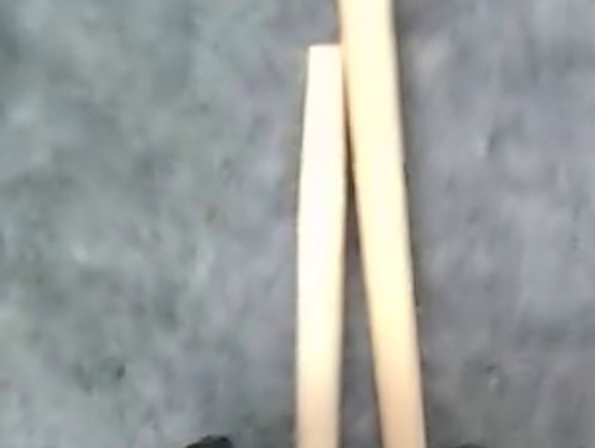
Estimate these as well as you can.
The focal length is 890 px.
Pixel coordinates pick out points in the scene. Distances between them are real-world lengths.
Distance between pixel (484, 417) and pixel (396, 361) please 16 mm.
Say whether pixel (395, 216) is located less than 200 mm from the camera that shot this. Yep.
From the camera, how far is pixel (396, 361)? 110 mm.
